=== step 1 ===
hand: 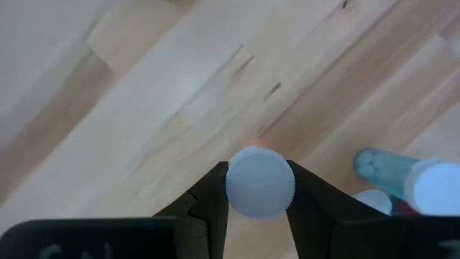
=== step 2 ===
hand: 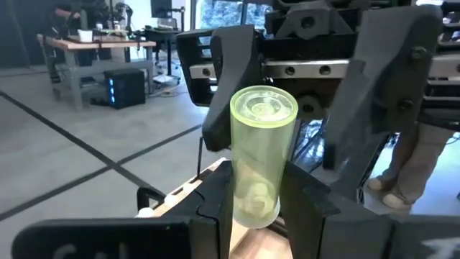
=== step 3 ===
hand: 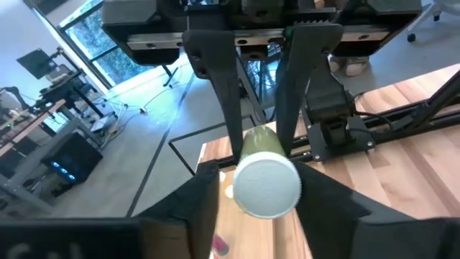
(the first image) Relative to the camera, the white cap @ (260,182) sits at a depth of 8.3 cm.
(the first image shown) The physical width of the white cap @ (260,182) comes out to 2.5 cm.
